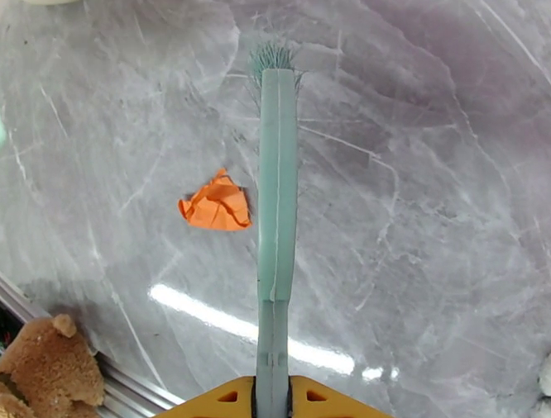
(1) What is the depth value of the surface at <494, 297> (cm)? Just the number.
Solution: 24.5
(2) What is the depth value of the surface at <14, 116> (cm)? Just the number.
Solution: 39.1
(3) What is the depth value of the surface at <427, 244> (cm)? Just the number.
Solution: 26.1
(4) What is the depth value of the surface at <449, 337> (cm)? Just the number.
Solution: 25.6
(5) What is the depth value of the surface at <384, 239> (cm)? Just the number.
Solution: 27.0
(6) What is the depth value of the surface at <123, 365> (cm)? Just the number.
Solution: 34.6
